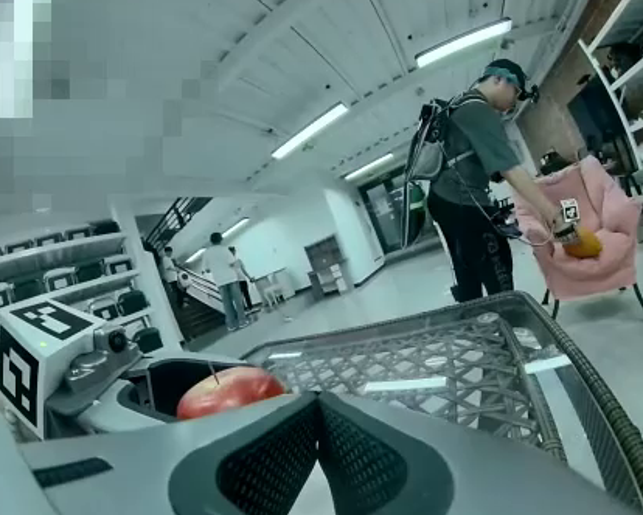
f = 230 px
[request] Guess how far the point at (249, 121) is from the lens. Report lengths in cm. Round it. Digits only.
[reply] 283
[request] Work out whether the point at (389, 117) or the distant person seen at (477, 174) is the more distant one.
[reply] point at (389, 117)
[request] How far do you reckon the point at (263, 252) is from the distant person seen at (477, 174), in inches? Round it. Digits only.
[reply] 191
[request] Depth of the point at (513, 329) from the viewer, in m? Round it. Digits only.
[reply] 0.24
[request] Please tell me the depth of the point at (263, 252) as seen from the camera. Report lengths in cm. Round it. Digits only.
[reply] 535
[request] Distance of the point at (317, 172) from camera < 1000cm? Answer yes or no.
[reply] Yes
